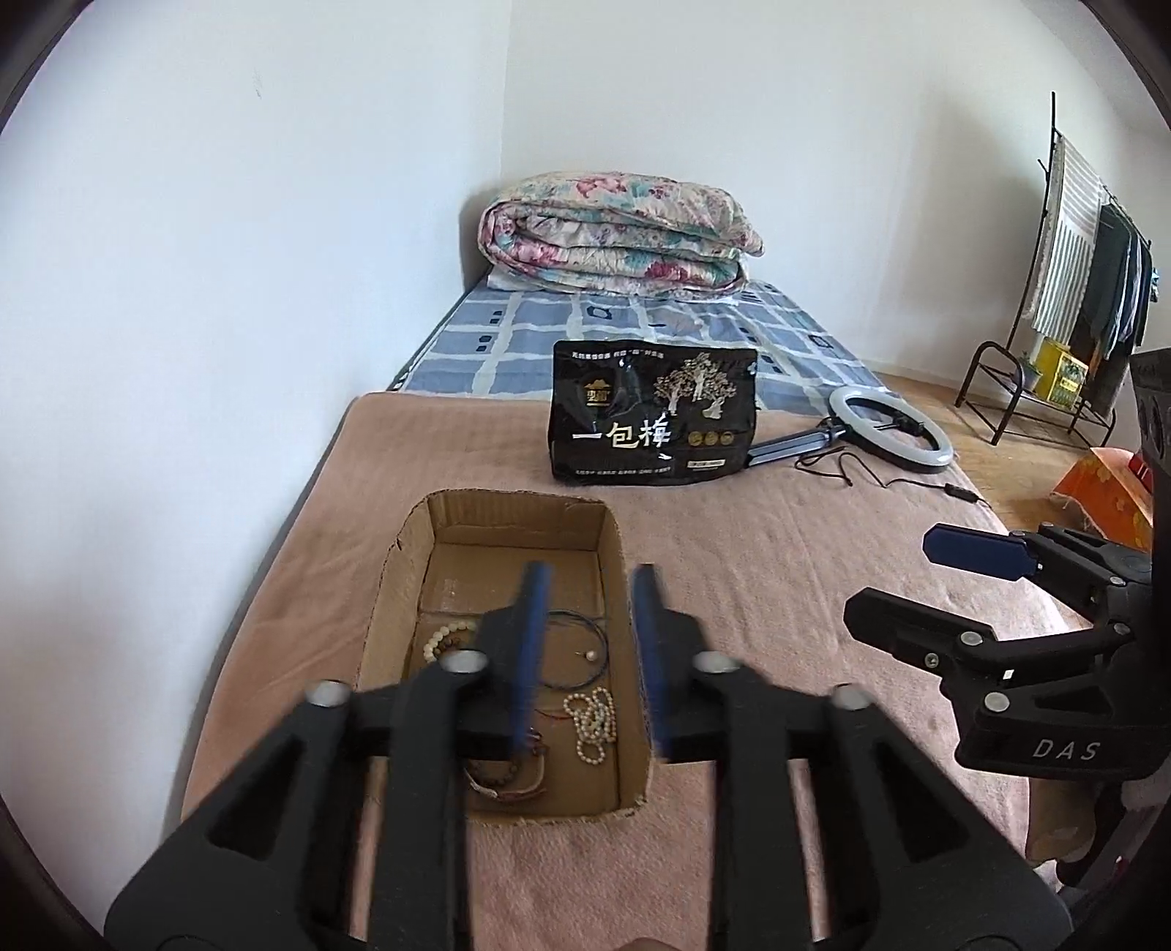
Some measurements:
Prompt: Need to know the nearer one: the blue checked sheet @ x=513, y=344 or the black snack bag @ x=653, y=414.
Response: The black snack bag.

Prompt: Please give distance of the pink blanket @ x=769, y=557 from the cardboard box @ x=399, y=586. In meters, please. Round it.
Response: 0.35m.

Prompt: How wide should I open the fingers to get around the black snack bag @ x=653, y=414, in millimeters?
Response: 156mm.

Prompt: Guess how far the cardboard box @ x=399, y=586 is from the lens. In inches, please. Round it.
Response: 13in.

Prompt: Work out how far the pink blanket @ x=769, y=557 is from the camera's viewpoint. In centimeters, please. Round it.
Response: 43cm.

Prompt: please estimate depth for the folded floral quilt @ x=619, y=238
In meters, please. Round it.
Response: 1.05m.

